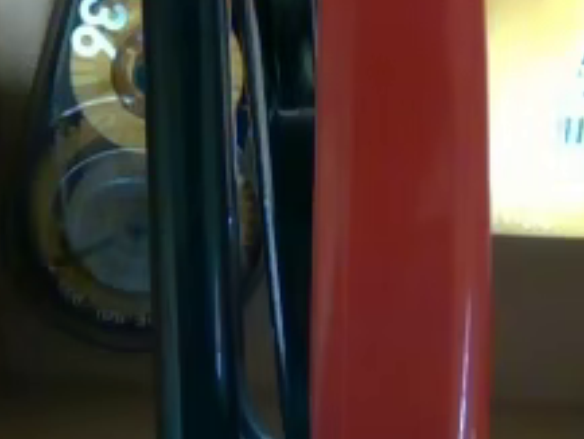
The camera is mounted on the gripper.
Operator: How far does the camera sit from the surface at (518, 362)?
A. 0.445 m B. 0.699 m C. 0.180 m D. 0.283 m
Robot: C. 0.180 m
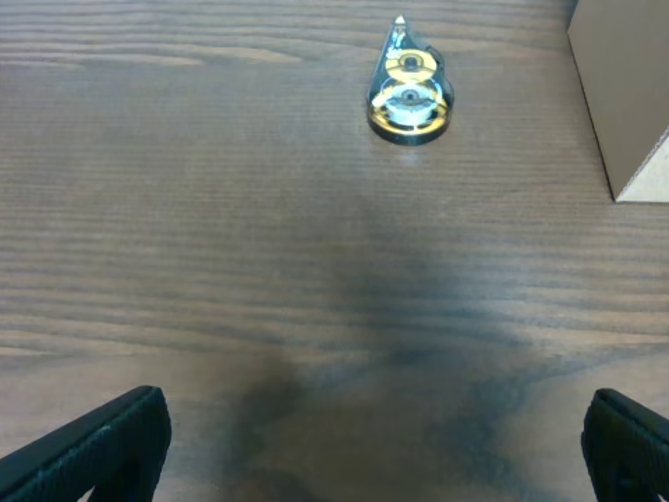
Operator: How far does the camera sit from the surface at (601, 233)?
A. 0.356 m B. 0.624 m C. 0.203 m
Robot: C. 0.203 m
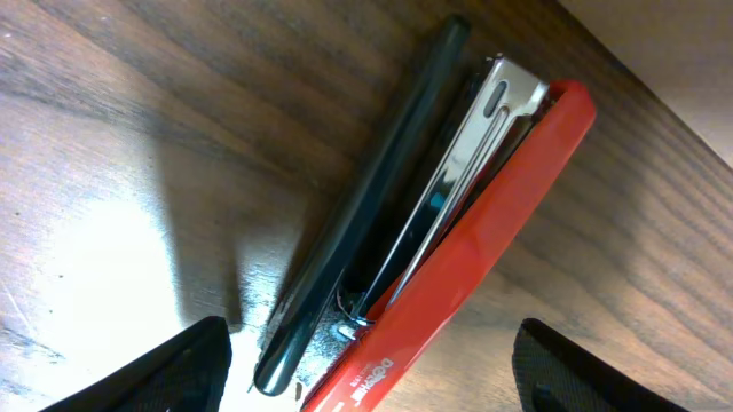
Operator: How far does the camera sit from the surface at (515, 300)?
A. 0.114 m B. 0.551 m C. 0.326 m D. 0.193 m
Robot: A. 0.114 m
